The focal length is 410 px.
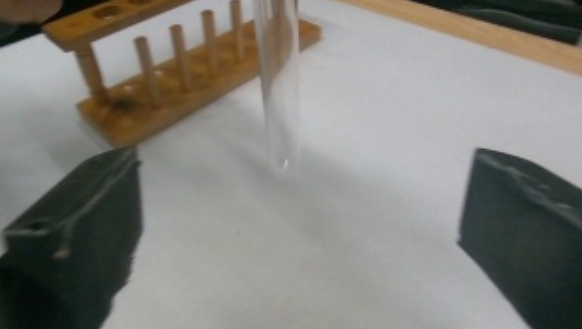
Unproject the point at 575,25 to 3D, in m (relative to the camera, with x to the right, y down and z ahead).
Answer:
(1.158, -0.570, 1.729)

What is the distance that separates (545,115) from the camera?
1.098 feet

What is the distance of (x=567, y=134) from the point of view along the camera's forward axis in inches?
12.56

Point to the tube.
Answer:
[276, 62]

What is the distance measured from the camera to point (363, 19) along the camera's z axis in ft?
1.507

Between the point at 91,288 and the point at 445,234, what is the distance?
0.735ft

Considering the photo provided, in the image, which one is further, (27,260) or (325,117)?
(325,117)

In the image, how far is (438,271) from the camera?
0.774ft

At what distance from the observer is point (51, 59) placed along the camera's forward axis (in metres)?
0.404

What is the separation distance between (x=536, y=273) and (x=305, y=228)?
18.2 cm

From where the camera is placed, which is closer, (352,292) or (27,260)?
(27,260)

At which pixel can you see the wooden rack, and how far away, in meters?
[183, 62], 0.317 meters

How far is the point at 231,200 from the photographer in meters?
0.271

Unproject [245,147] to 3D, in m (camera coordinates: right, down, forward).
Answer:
(-0.035, -0.013, 0.308)

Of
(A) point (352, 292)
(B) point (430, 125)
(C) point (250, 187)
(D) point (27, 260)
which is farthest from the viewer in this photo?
(B) point (430, 125)

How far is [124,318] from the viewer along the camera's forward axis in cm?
21.2

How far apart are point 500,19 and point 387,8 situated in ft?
4.991

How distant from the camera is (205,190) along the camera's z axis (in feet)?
0.908

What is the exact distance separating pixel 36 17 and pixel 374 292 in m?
0.209
